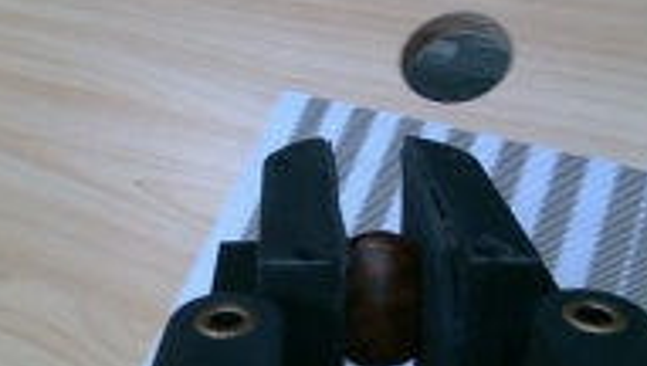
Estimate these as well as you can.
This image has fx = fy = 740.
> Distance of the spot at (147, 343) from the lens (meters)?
0.305 meters
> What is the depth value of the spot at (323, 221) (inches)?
3.3 inches
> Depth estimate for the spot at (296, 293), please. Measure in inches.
3.0 inches
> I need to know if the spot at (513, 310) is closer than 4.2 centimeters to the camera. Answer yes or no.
No
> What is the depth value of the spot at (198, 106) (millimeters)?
356 millimeters
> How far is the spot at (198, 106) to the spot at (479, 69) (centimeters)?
13.5 centimeters
